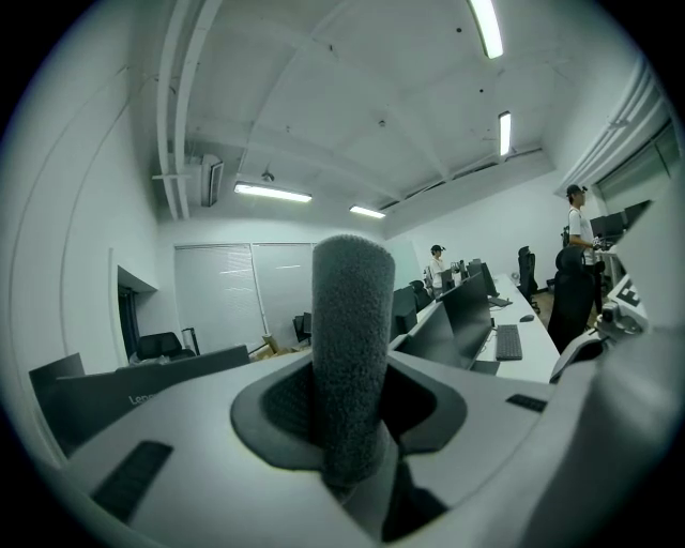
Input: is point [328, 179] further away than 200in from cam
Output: no
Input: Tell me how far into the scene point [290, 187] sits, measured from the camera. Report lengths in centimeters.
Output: approximately 305.3cm
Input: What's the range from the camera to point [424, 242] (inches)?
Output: approximately 165.1in
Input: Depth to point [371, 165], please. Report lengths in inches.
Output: approximately 118.4in
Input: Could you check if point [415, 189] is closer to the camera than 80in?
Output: no
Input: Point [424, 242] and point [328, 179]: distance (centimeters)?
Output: approximately 300.1cm
